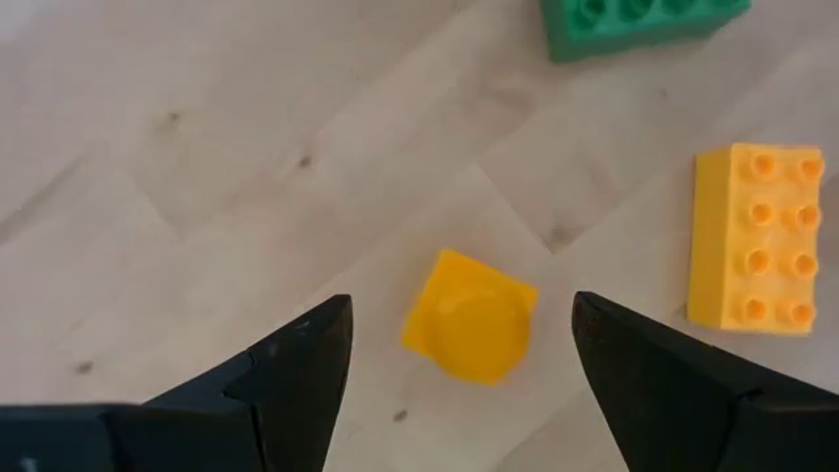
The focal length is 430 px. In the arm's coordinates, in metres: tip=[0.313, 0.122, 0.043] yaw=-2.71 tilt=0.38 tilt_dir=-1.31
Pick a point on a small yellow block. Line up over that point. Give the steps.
Small yellow block: pixel (468, 319)
Spot straight below the gripper: (454, 307)
Gap right in the image: about 0.004 m
Gap up in the image: about -0.003 m
Image right, in the arm's axes = (cos(yaw), sin(yaw)) = (cos(-2.71), sin(-2.71)) = (-0.908, -0.418)
Image up, in the arm's axes = (-sin(yaw), cos(yaw)) = (0.418, -0.908)
Move = gap right * image right + gap up * image up = 0.004 * (-0.908, -0.418) + (-0.003) * (0.418, -0.908) = (-0.005, 0.001) m
Target = tip + move = (0.313, 0.122) + (-0.005, 0.001) = (0.308, 0.123) m
Length of the move = sqrt((-0.005)^2 + 0.001^2) = 0.005 m
Already lined up (within 0.02 m)? 0.005 < 0.02, so yes
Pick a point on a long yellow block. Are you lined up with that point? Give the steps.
Long yellow block: pixel (758, 239)
Spot straight below the gripper: (454, 307)
Gap right in the image: about 0.105 m
Gap up in the image: about 0.020 m
Image right, in the arm's axes = (cos(yaw), sin(yaw)) = (cos(-2.71), sin(-2.71)) = (-0.908, -0.418)
Image up, in the arm's axes = (-sin(yaw), cos(yaw)) = (0.418, -0.908)
Move = gap right * image right + gap up * image up = 0.105 * (-0.908, -0.418) + 0.020 * (0.418, -0.908) = (-0.087, -0.062) m
Target = tip + move = (0.313, 0.122) + (-0.087, -0.062) = (0.226, 0.060) m
Length of the move = sqrt((-0.087)^2 + (-0.062)^2) = 0.107 m
Lined up (within 0.02 m)? 0.107 >= 0.02, so no
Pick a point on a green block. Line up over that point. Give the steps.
Green block: pixel (640, 21)
Spot straight below the gripper: (454, 307)
Gap right in the image: about 0.065 m
Gap up in the image: about 0.092 m
Image right, in the arm's axes = (cos(yaw), sin(yaw)) = (cos(-2.71), sin(-2.71)) = (-0.908, -0.418)
Image up, in the arm's axes = (-sin(yaw), cos(yaw)) = (0.418, -0.908)
Move = gap right * image right + gap up * image up = 0.065 * (-0.908, -0.418) + 0.092 * (0.418, -0.908) = (-0.021, -0.111) m
Target = tip + move = (0.313, 0.122) + (-0.021, -0.111) = (0.292, 0.011) m
Length of the move = sqrt((-0.021)^2 + (-0.111)^2) = 0.113 m
Already lined up (within 0.02 m)? 0.113 >= 0.02, so no
